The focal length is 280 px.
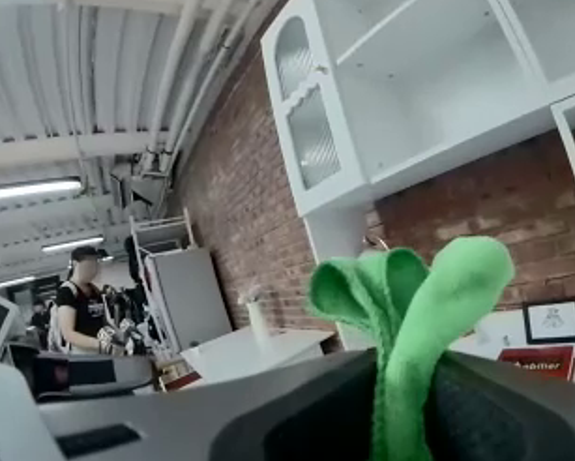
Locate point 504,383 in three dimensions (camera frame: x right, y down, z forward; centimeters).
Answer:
(6.0, 4.9, 6.2)

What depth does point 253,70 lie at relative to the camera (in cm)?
174.0

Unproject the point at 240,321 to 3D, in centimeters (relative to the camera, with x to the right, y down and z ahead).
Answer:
(-46.2, 84.1, 277.1)

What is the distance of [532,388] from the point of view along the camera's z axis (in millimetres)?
55

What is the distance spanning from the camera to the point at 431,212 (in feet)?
2.690

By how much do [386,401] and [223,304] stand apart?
9.834 ft

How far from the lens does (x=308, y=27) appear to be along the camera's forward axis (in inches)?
28.01

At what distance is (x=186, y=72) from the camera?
7.143ft

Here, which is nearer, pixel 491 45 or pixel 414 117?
pixel 491 45

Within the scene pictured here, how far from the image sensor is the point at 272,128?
161.3 cm

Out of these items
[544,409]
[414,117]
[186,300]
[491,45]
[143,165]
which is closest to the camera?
[544,409]

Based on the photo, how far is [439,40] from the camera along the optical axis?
0.560 metres

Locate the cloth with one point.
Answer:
[411,297]

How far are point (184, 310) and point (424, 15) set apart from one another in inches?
112.36

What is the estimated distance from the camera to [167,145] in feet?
9.722

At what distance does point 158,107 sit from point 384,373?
8.810 feet

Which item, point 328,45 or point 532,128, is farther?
point 328,45

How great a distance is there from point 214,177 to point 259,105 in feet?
3.400
